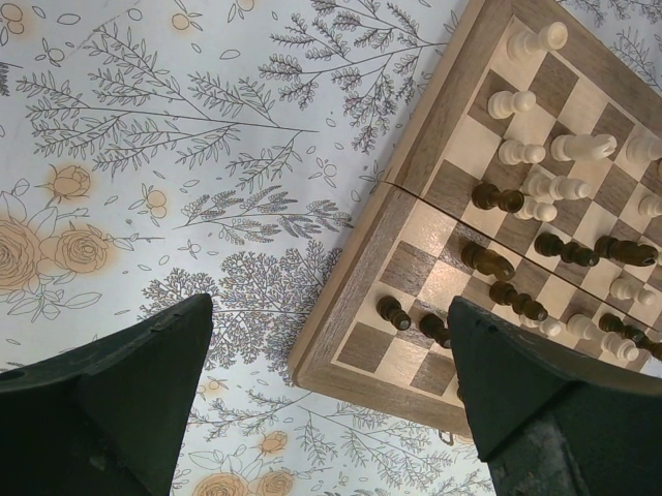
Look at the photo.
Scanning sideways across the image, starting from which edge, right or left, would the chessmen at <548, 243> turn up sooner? Right.
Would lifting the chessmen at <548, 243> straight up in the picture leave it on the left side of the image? No.
